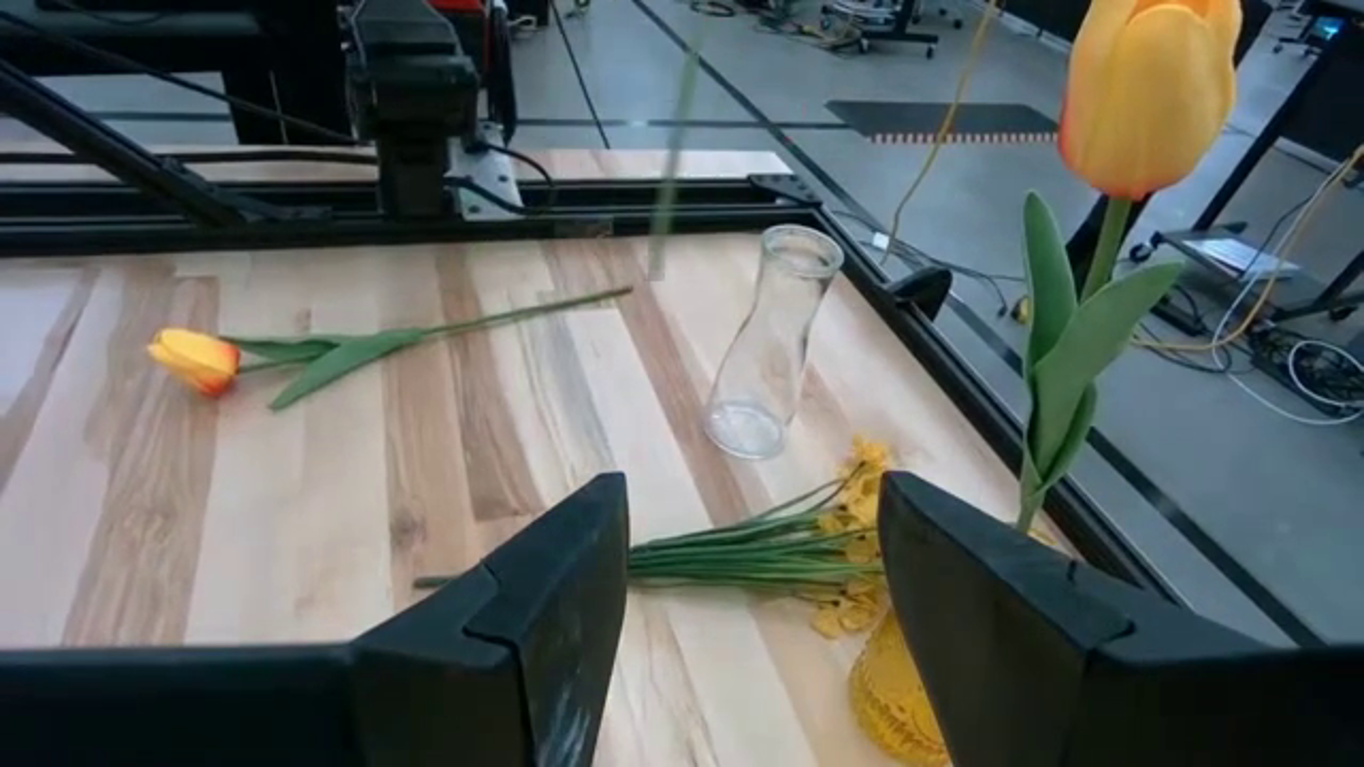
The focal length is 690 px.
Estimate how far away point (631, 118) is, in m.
3.137
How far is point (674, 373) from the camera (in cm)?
50.3
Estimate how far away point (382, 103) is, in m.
0.482
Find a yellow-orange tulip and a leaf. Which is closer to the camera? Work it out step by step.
Yellow-orange tulip: at (197, 354), depth ≈ 39.9 cm
Leaf: at (356, 352), depth ≈ 45.6 cm
Depths: 39.9 < 45.6
Closer to the camera: yellow-orange tulip
